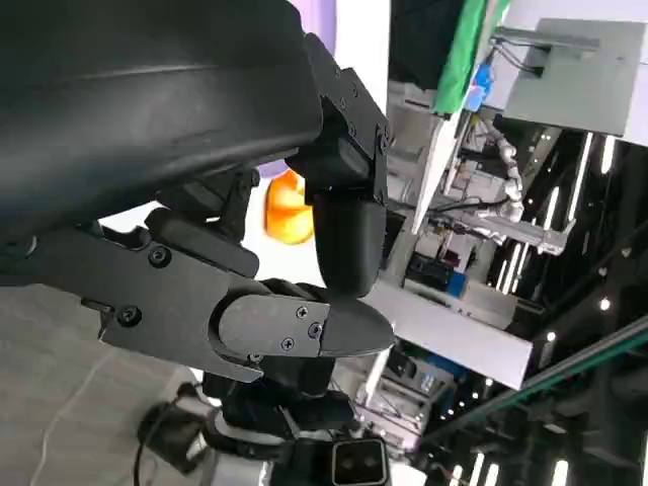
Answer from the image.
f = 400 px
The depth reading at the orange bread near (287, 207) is 43 centimeters.
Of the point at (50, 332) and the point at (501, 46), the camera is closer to the point at (50, 332).
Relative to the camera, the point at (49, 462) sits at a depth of 132 centimeters.
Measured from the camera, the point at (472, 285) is 518 centimeters away.
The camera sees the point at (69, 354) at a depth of 125 centimeters.
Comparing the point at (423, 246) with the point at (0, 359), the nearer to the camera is the point at (0, 359).
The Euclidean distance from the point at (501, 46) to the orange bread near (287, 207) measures 145 centimeters.
